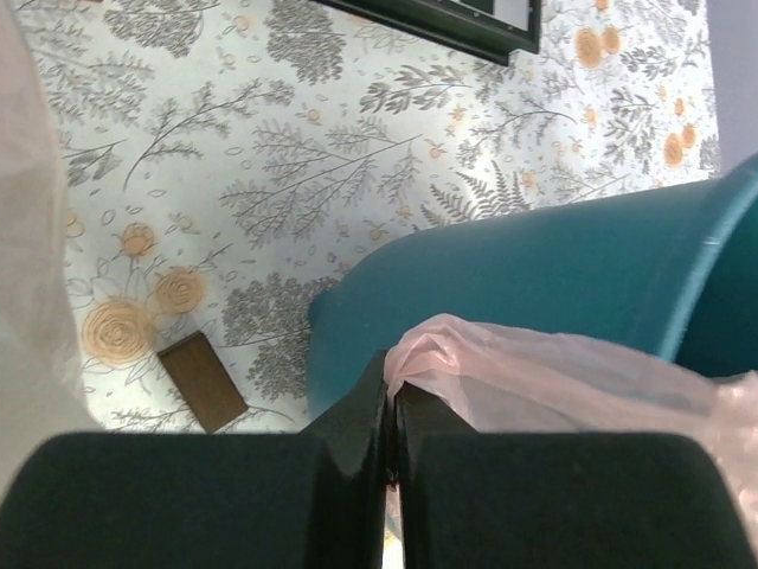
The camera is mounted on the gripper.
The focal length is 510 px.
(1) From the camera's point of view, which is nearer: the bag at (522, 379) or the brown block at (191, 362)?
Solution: The bag
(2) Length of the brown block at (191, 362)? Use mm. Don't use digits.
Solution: Fifty-nine millimetres
